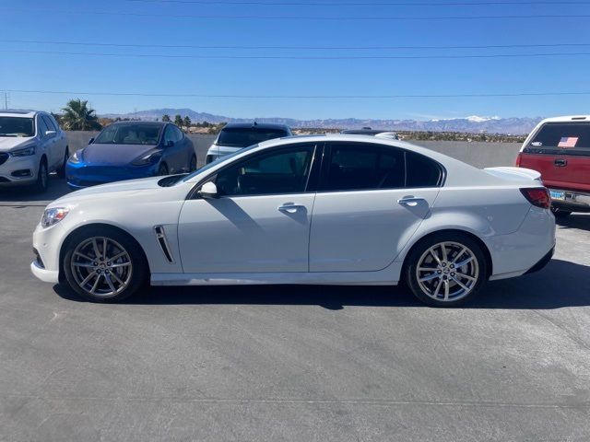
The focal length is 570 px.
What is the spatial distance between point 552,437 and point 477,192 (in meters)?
2.51

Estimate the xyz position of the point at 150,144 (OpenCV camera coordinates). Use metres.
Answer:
(-2.94, -1.57, 11.72)

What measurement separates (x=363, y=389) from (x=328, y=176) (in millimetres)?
2158

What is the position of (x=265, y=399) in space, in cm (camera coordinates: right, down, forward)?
(-19, 114, 368)

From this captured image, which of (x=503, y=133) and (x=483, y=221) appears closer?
(x=483, y=221)

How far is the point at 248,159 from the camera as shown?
536 centimetres

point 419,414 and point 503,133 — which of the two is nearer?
point 419,414

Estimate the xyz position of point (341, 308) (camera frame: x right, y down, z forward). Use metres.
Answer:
(0.43, 0.81, 5.30)

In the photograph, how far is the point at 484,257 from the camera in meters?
5.34

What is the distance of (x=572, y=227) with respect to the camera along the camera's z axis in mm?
9664

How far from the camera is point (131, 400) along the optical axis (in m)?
3.63

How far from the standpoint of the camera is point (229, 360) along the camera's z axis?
13.8ft

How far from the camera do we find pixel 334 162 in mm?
5371

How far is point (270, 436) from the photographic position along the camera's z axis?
3266mm

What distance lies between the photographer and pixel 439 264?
532cm

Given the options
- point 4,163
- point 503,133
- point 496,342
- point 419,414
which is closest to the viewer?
point 419,414

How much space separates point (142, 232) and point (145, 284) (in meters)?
0.71

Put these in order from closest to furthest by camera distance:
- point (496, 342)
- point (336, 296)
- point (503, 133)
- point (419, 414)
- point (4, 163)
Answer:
point (419, 414)
point (496, 342)
point (336, 296)
point (4, 163)
point (503, 133)

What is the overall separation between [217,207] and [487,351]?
8.49 ft

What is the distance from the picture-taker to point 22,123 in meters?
12.2

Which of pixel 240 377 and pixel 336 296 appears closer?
pixel 240 377

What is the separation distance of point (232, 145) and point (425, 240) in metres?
6.78

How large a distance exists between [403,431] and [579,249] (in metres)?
5.74
